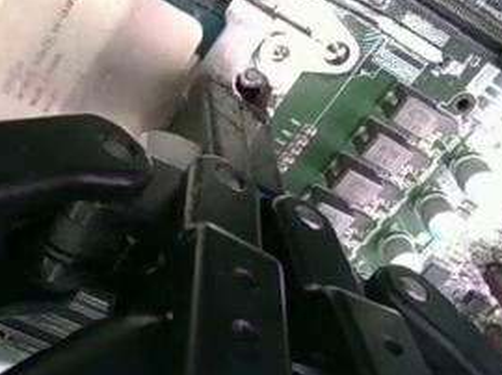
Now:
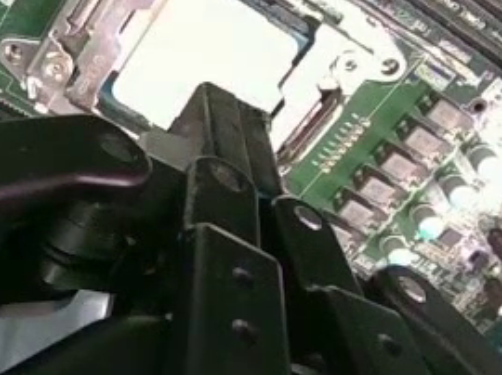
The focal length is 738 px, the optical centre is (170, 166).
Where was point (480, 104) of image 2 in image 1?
[465, 101]
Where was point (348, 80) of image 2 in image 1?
[279, 74]
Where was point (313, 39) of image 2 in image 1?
[225, 19]
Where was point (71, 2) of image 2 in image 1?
out of view
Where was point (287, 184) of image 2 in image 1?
hidden
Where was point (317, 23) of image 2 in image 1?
out of view
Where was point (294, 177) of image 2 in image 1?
hidden
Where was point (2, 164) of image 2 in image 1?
on the gripper
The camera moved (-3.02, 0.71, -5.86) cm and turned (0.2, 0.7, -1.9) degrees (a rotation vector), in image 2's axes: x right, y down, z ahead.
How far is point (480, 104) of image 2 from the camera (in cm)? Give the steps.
Match in image 1: (465, 101)
Lens distortion: small
Without the rotation = (465, 101) rotated by (-0.2, -0.7, 1.9) degrees = (456, 114)
Parallax in x = 456 - 480 = -24 px
Pixels from centre = 456 - 170 = 286 px
Depth = (focal length * move right - pixels from centre * move ahead) / parallax = (738 * (-3.02) - 286 * (-5.86)) / (-24) = (-2228.76 - (-1675.96)) / (-24) = -552.8 / (-24) = 23.0 cm
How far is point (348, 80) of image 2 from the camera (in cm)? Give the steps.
Match in image 1: (279, 74)
Lens distortion: small
Without the rotation = (279, 74) rotated by (-0.2, -0.7, 1.9) degrees = (273, 80)
Parallax in x = 273 - 348 = -75 px
Pixels from centre = 273 - 170 = 103 px
Depth = (focal length * move right - pixels from centre * move ahead) / parallax = (738 * (-3.02) - 103 * (-5.86)) / (-75) = (-2228.76 - (-603.58)) / (-75) = -1625.18 / (-75) = 21.7 cm
